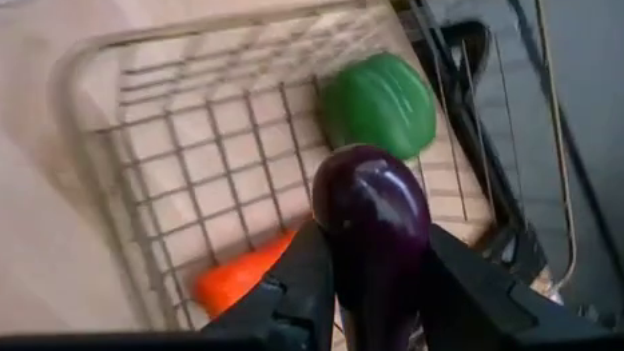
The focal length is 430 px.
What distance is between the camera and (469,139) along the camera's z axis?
40.3 centimetres

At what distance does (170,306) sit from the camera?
0.30 meters

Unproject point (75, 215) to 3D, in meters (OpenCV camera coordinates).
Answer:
(-0.144, 0.024, 0.271)

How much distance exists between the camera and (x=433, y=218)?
406 millimetres

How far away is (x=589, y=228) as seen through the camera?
194.2 centimetres

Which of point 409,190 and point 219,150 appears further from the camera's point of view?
point 219,150

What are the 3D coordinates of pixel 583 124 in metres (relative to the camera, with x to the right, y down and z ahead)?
(1.228, -0.230, 1.898)

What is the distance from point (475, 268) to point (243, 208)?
25.6 centimetres

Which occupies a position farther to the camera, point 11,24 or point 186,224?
point 186,224

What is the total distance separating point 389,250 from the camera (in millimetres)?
89

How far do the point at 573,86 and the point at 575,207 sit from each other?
0.54 m

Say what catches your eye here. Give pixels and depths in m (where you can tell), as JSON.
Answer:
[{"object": "orange carrot", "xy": [245, 284]}, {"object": "green pepper", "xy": [373, 102], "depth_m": 0.295}, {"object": "dark purple eggplant", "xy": [372, 220], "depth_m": 0.088}]

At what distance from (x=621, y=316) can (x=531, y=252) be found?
2192mm

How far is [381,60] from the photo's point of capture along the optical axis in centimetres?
30.7

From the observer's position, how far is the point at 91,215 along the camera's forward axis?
27.6 centimetres

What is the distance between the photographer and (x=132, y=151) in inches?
11.19

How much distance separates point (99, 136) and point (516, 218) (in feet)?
1.25
